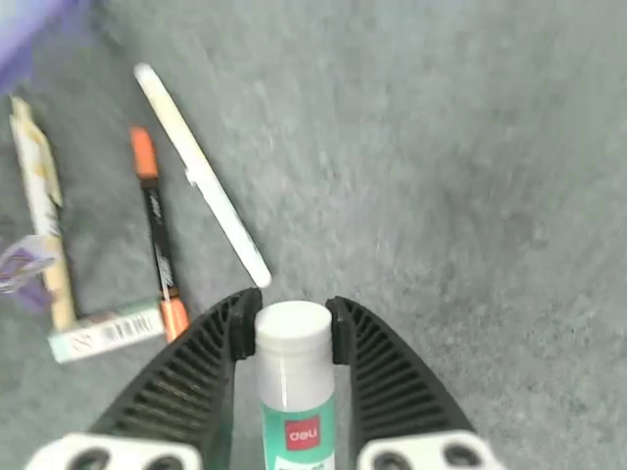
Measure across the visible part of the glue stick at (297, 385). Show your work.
Actual size ≈ 2.1 cm
Edges: (257, 387), (334, 384)
Apparent size = √((334 − 257)² + (387 − 384)²) = 77 px
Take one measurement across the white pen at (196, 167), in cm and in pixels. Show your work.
Actual size ≈ 15.5 cm
Edges: (138, 65), (264, 287)
Apparent size = √((264 − 138)² + (287 − 65)²) = 255 px
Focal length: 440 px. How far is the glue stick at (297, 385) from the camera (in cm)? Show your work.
Distance = focal length × actual size / apparent size = 440 × 2.1 / 77 = 12.0 cm
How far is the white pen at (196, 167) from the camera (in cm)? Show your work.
Distance = focal length × actual size / apparent size = 440 × 15.5 / 255 = 26.7 cm
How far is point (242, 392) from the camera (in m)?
0.283
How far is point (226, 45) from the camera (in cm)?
27.2
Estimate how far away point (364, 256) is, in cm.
29.1
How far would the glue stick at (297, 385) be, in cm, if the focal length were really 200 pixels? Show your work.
Distance = focal length × actual size / apparent size = 200 × 2.1 / 77 = 5.5 cm
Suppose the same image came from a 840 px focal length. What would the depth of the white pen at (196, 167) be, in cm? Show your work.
Distance = focal length × actual size / apparent size = 840 × 15.5 / 255 = 51.1 cm
